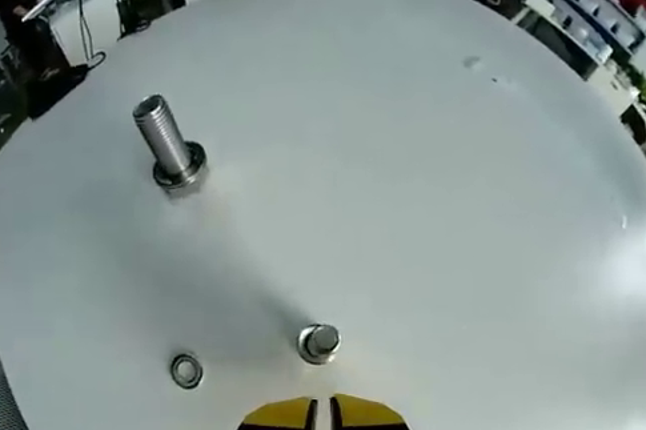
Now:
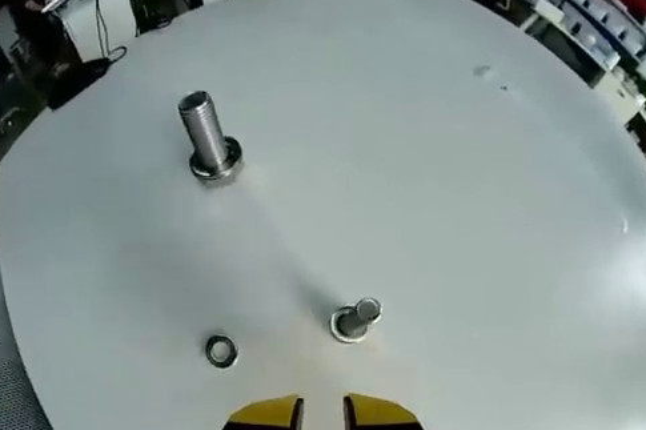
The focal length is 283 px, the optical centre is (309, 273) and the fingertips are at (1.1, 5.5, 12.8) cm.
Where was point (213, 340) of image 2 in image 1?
[178, 359]
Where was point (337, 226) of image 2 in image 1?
[309, 233]
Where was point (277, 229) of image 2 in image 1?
[245, 239]
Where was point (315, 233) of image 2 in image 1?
[284, 242]
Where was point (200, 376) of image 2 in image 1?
[168, 396]
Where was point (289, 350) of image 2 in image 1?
[257, 370]
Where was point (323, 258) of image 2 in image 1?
[292, 269]
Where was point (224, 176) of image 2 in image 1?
[189, 183]
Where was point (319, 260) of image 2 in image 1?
[288, 271]
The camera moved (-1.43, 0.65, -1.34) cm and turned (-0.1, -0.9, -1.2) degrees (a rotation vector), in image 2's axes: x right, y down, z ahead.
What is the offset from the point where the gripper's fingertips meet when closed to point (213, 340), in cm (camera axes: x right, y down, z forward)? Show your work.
Same point in image 1: (178, 359)
Lens distortion: too large to triangulate
Depth ≈ 14.8 cm
Right of the camera ≈ -5.4 cm
Down from the camera ≈ 3.7 cm
Offset = (right, down, depth) − fingertips = (-5.4, 3.7, 14.8) − (1.1, 5.5, 12.8) = (-6.5, -1.8, 2.0) cm
If I closed now, would that point be between the fingertips? no
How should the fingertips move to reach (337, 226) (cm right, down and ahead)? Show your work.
Same point in image 1: (309, 233)
Lens distortion: small
Without the rotation = (309, 233) rotated by (0.1, 0.9, 1.2) degrees = (314, 233)
Parallax in x = 314 − 337 = -23 px
Pixels from centre = 314 − 309 = 5 px
Depth = (focal length × move right − pixels from centre × move ahead) / parallax = (283 × (-1.43) − 5 × (-1.34)) / (-23) = (-404.69 − (-6.7)) / (-23) = -397.99 / (-23) = 17.3 cm
Right of the camera = (x − centre x) × depth / focal length = (337 − 309) × 17.3 / 283 = 1.7 cm
Down from the camera = (y − centre y) × depth / focal length = (226 − 273) × 17.3 / 283 = -2.9 cm
Offset = (right, down, depth) − fingertips = (1.7, -2.9, 17.3) − (1.1, 5.5, 12.8) = (0.6, -8.4, 4.5) cm
If I closed now, would that point be between the fingertips? no
